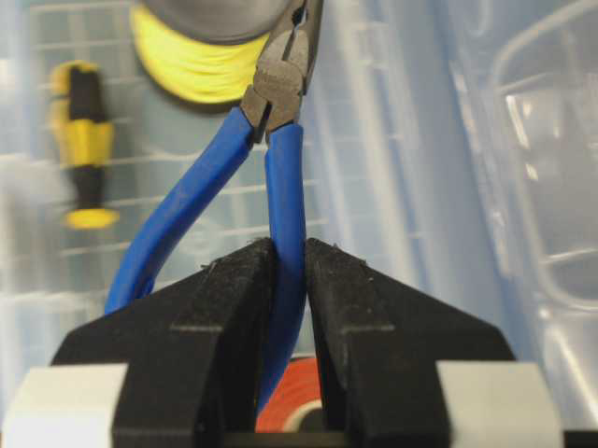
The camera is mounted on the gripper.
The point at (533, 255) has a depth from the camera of 36.3 centimeters.
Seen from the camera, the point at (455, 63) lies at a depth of 39.0 centimeters.
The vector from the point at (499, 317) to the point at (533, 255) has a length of 4.4 centimeters.
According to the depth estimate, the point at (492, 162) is 37.6 centimeters from the camera.
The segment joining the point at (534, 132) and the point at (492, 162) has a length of 3.5 centimeters.
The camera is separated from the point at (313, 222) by 35.5 centimeters.
